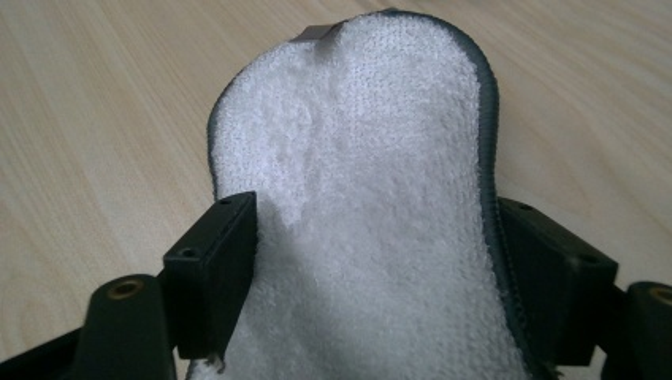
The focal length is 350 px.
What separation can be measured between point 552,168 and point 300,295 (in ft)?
0.312

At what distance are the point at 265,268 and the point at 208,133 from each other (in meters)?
0.065

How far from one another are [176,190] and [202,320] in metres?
0.074

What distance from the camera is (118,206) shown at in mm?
129

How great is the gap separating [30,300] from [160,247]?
0.047 meters

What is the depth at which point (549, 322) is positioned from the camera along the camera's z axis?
7.0 centimetres

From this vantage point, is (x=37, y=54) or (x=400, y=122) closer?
(x=400, y=122)

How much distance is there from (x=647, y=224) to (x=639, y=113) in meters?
0.042

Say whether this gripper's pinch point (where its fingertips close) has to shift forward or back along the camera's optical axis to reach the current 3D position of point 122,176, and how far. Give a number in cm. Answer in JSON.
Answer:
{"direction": "forward", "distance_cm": 2.1}

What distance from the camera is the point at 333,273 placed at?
105 mm

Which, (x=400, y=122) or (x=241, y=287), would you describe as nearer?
(x=241, y=287)

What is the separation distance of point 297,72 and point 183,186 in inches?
2.38

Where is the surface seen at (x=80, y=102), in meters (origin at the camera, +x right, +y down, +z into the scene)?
(-0.111, -0.038, 0.148)

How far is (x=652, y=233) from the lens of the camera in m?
0.108

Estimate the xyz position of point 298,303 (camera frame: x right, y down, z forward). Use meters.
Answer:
(-0.010, 0.032, 0.098)

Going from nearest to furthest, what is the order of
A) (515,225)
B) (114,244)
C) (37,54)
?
(515,225), (114,244), (37,54)

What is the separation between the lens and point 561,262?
0.218ft

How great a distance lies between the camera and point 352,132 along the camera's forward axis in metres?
0.119

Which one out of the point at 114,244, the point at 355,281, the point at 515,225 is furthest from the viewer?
the point at 114,244

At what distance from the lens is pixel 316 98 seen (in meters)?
0.124

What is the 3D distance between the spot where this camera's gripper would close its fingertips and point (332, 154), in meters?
0.022

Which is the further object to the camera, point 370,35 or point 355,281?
point 370,35

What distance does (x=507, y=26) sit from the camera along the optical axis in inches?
5.56

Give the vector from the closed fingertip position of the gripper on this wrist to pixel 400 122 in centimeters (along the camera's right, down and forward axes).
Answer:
(1.3, -2.9, 0.3)

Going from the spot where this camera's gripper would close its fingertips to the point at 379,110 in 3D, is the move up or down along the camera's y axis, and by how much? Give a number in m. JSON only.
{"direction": "up", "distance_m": 0.034}

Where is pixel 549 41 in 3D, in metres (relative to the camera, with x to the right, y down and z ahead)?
(0.086, -0.059, 0.137)

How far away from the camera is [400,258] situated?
10.3cm
